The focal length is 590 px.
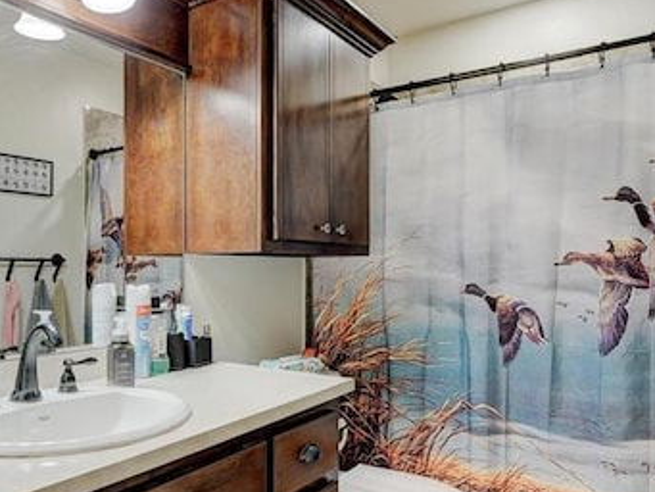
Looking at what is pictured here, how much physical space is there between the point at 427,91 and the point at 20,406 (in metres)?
2.23

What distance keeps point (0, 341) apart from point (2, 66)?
0.67 meters

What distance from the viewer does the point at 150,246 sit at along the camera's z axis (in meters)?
1.73

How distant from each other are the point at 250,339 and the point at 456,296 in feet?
2.77

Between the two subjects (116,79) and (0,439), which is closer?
(0,439)

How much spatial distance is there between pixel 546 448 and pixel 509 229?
0.82 m

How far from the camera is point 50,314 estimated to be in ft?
4.66

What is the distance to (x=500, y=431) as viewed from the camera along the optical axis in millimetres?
2391

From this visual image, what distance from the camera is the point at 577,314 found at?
2.31 metres

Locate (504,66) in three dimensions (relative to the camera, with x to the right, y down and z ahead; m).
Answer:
(0.64, -0.67, 2.44)

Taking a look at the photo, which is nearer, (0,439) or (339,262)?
(0,439)

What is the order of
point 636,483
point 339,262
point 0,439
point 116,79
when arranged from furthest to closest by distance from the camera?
point 339,262
point 636,483
point 116,79
point 0,439

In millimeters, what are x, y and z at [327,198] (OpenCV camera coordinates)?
(-13, -151, 1965)

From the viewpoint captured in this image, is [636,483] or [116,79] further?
[636,483]

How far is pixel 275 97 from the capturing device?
170cm

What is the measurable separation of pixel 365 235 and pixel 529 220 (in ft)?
2.06

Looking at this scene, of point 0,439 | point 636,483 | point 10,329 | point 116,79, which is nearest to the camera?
point 0,439

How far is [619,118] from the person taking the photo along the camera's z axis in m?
2.32

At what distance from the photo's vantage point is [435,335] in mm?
2494

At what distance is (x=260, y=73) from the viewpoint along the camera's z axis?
5.51 feet

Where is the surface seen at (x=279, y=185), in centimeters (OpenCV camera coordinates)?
(-15, -17, 171)

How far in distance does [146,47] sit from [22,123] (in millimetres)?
445

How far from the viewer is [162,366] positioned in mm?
1632
